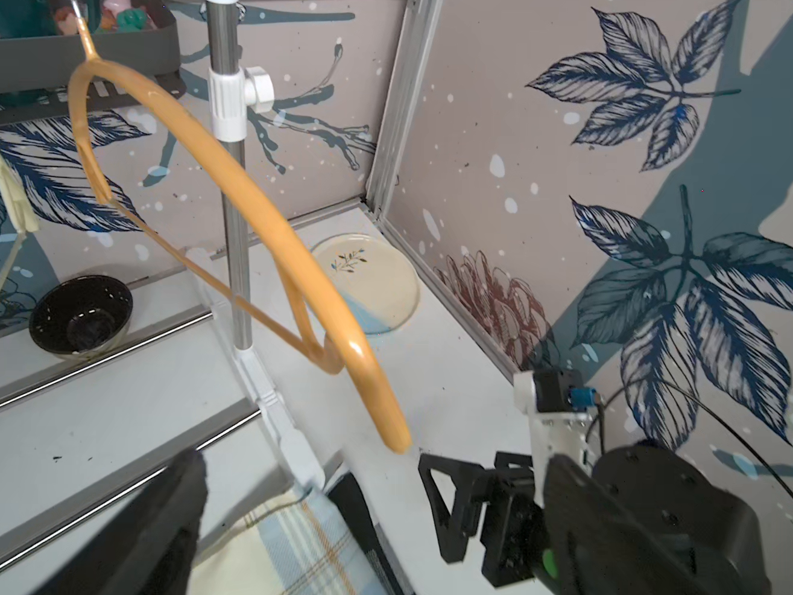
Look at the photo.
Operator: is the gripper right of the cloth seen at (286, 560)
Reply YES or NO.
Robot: YES
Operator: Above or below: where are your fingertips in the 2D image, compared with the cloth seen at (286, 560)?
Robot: above
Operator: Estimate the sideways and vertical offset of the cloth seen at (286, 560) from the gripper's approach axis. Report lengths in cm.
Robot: 9.5 centimetres to the left, then 38.3 centimetres down
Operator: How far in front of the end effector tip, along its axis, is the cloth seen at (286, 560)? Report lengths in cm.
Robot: about 17.4 centimetres
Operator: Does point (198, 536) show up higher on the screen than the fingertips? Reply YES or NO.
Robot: NO
